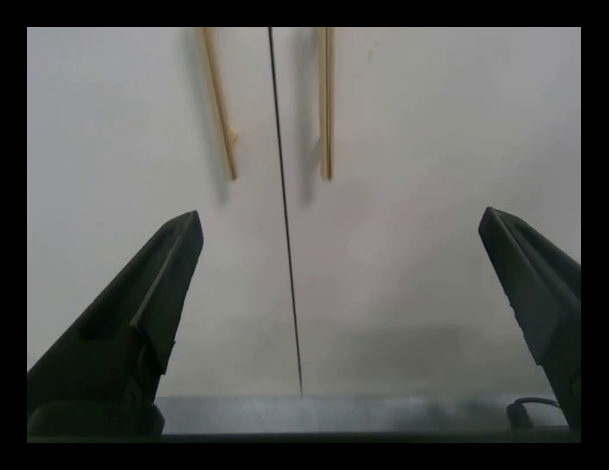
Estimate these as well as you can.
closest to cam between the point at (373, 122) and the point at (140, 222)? the point at (373, 122)
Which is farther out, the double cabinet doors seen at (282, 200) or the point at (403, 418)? the point at (403, 418)
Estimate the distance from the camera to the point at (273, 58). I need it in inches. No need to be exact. 10 inches
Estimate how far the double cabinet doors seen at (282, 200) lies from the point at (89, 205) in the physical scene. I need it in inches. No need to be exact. 7 inches
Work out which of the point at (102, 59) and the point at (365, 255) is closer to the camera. the point at (102, 59)
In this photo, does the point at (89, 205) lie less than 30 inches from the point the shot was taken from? yes
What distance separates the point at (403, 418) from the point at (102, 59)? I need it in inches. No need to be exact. 29 inches
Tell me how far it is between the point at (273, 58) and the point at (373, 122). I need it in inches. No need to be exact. 3 inches
